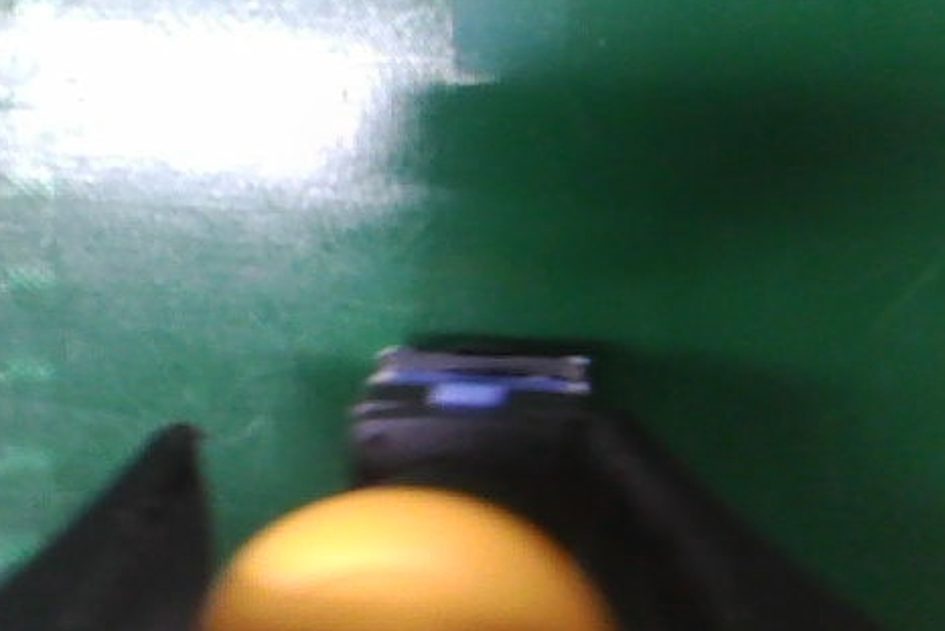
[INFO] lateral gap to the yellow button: Left 3 mm
